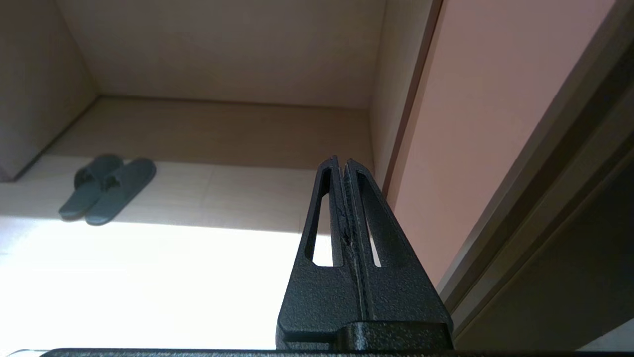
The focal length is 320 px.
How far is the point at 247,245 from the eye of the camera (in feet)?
2.912

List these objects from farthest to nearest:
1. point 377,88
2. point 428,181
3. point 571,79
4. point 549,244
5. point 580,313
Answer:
point 377,88 → point 428,181 → point 580,313 → point 549,244 → point 571,79

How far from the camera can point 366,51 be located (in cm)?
118.8

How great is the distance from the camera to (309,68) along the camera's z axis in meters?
1.243

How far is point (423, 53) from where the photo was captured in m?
0.659

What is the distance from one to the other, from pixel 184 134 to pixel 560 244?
117.6cm

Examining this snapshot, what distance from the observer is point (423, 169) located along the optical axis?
25.03 inches

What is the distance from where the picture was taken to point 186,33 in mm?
1168

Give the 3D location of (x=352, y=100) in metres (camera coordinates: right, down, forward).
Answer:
(0.141, -0.318, 1.330)

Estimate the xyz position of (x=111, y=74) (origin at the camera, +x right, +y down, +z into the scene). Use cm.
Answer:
(-84.2, -41.8, 129.2)

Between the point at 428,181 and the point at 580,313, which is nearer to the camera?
the point at 580,313

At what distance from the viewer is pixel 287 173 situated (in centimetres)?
108.3

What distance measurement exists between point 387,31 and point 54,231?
1.151 m

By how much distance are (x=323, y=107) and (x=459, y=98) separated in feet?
3.000

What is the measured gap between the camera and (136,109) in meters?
1.297

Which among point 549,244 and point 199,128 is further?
point 199,128

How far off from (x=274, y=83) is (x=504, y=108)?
1062mm

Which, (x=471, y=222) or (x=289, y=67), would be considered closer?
(x=471, y=222)

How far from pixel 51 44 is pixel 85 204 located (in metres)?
0.611

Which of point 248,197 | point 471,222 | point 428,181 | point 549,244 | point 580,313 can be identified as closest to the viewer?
point 549,244

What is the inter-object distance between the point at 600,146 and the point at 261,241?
2.555ft

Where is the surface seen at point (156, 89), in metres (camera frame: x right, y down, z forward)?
(-0.677, -0.365, 1.330)

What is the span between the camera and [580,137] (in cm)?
25.9
